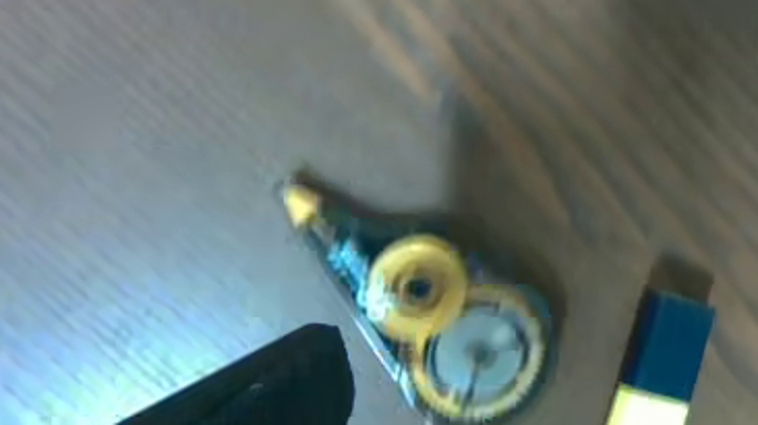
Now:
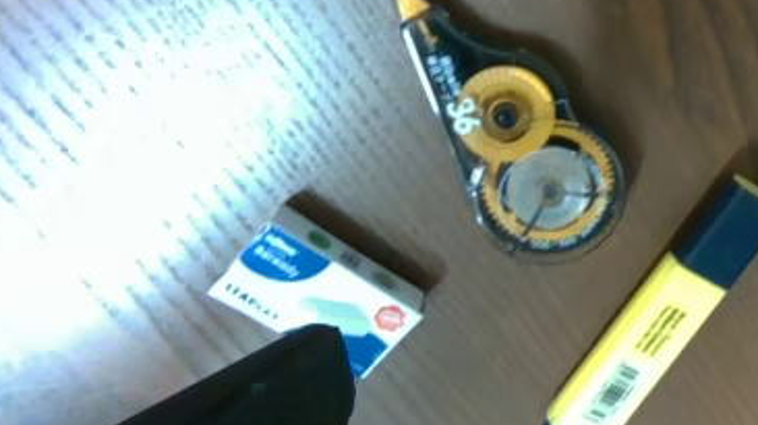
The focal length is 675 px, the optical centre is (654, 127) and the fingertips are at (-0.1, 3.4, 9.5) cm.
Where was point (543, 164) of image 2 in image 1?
[467, 329]
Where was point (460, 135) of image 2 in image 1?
[374, 323]
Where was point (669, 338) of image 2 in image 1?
out of view
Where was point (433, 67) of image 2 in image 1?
[335, 263]
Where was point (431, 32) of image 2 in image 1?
[326, 230]
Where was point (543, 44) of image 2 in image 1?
[438, 217]
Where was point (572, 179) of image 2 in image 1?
[500, 335]
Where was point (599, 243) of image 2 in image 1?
[547, 401]
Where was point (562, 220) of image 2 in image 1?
[501, 381]
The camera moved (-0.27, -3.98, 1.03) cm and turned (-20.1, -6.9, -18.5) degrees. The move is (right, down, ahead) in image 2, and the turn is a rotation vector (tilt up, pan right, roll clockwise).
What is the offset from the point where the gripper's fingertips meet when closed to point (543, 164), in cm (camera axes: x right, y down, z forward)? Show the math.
Same point in image 1: (467, 329)
Lens distortion: small
Corrected for the turn = (467, 329) rotated by (20.1, 6.9, 18.5) degrees = (541, 35)
Parallax in y = 35 - 164 = -129 px
Pixels from centre = 35 - 127 = -92 px
Depth = (focal length * move down - pixels from centre * move ahead) / parallax = (675 * (-3.98) - (-92) * 1.03) / (-129) = (-2686.5 - (-94.76)) / (-129) = -2591.74 / (-129) = 20.1 cm
Right of the camera = (x - centre x) * depth / focal length = (543 - 654) * 20.1 / 675 = -3.3 cm
Down from the camera = (y - centre y) * depth / focal length = (164 - 127) * 20.1 / 675 = 1.1 cm
Offset = (right, down, depth) - fingertips = (-3.3, 1.1, 20.1) - (-0.1, 3.4, 9.5) = (-3.2, -2.3, 10.6) cm
Between the fingers? no
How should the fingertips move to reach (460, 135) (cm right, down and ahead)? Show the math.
Same point in image 1: (374, 323)
Lens distortion: small
Corrected for the turn = (374, 323) rotated by (20.1, 6.9, 18.5) degrees = (461, 2)
Parallax in y = 2 - 135 = -133 px
Pixels from centre = 2 - 127 = -125 px
Depth = (focal length * move down - pixels from centre * move ahead) / parallax = (675 * (-3.98) - (-125) * 1.03) / (-133) = (-2686.5 - (-128.75)) / (-133) = -2557.75 / (-133) = 19.2 cm
Right of the camera = (x - centre x) * depth / focal length = (460 - 654) * 19.2 / 675 = -5.5 cm
Down from the camera = (y - centre y) * depth / focal length = (135 - 127) * 19.2 / 675 = 0.2 cm
Offset = (right, down, depth) - fingertips = (-5.5, 0.2, 19.2) - (-0.1, 3.4, 9.5) = (-5.4, -3.2, 9.7) cm
Between the fingers? no
